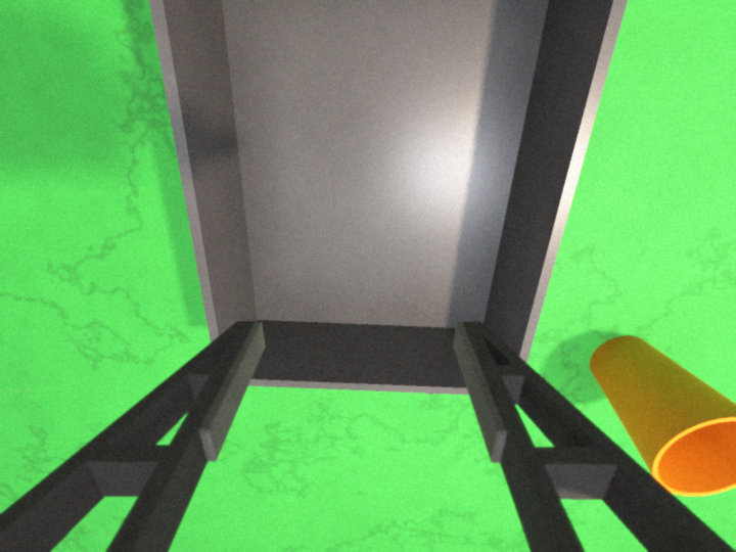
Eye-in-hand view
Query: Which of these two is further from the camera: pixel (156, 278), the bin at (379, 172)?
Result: Pixel (156, 278).
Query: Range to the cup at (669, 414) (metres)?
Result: 0.233 metres.
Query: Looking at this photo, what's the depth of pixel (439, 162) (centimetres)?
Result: 24.7 centimetres.
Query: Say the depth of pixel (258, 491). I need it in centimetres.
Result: 40.3 centimetres.
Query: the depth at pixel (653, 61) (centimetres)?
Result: 22.3 centimetres.
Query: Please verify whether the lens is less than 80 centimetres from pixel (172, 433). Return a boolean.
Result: True
